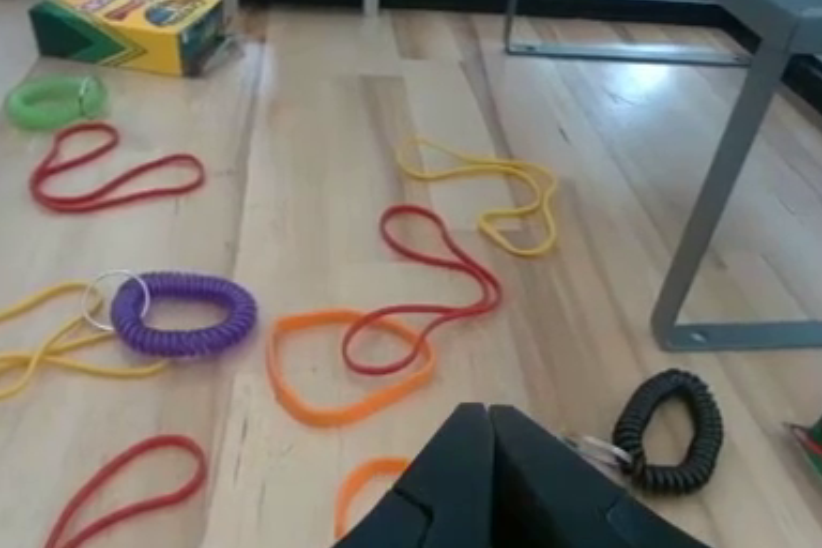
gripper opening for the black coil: 39 mm
